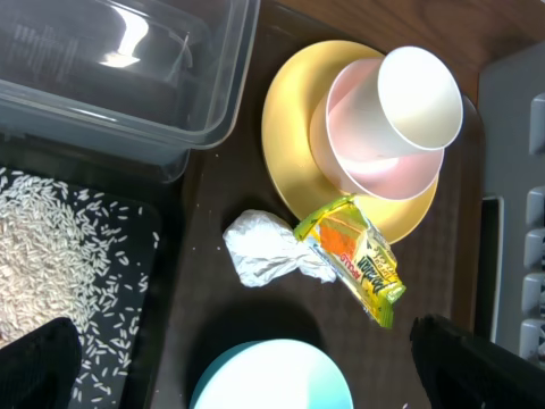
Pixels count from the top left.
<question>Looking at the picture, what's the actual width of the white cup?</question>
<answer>9.4 cm</answer>
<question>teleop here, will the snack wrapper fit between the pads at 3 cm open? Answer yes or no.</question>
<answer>no</answer>
